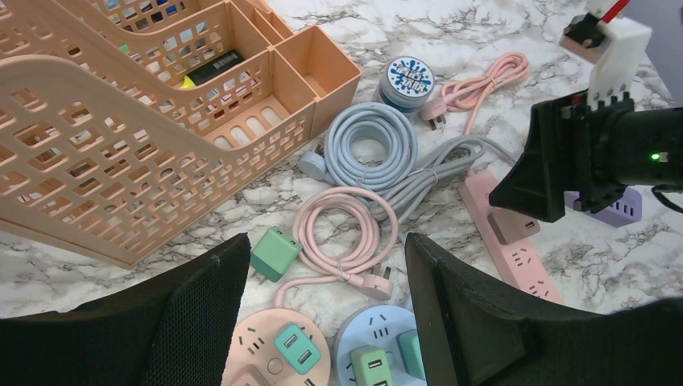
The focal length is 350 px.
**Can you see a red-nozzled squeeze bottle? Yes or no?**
No

**How far off are the gripper fingertips from the orange basket at (327, 76) (inches)? Leave out the unit.**
13.6

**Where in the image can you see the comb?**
Can't see any comb

